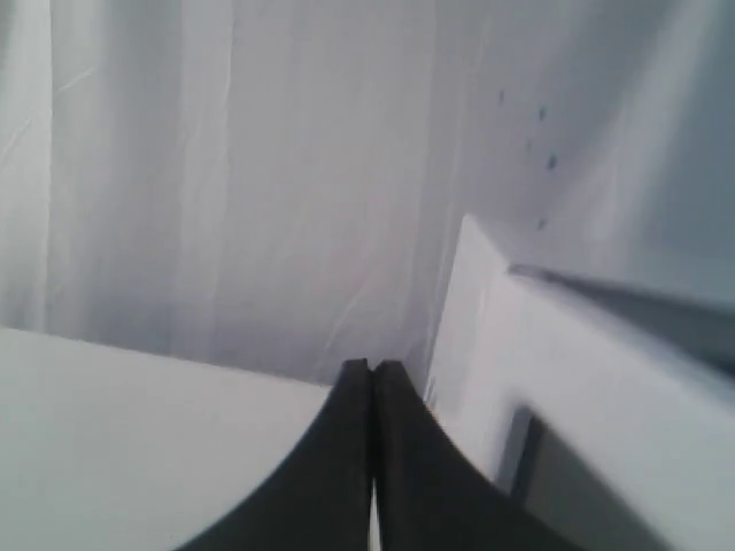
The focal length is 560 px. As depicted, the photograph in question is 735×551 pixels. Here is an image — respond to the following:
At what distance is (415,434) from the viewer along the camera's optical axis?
86 mm

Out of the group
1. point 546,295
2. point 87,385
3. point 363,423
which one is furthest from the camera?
point 87,385

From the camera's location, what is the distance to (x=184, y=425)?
0.597 metres

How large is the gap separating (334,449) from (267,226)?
0.731 metres

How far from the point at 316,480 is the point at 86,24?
0.866m

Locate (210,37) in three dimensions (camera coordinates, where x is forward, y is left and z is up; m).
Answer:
(0.761, 0.207, 0.285)

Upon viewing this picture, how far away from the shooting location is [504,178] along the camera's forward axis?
0.754 metres

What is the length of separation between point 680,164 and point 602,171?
89 millimetres

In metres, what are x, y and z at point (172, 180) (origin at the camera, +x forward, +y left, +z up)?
(0.802, 0.272, 0.098)

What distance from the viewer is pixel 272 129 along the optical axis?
30.40 inches

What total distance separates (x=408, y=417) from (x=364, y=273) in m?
0.703

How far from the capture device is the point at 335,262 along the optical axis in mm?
795

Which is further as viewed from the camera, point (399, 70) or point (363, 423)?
point (399, 70)

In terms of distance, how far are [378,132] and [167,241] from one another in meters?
0.342

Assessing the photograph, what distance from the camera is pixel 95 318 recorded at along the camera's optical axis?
0.852 metres

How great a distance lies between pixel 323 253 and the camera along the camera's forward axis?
2.607ft

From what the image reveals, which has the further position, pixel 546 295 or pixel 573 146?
pixel 573 146

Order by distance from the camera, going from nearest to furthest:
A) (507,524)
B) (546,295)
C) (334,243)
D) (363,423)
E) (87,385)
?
(507,524) < (363,423) < (546,295) < (87,385) < (334,243)

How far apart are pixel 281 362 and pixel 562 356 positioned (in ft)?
1.968

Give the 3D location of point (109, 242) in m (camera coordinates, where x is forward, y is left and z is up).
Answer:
(0.830, 0.373, 0.011)

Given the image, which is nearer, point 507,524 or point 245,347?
point 507,524

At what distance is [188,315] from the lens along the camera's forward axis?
832 mm

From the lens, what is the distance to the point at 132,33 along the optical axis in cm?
77.3
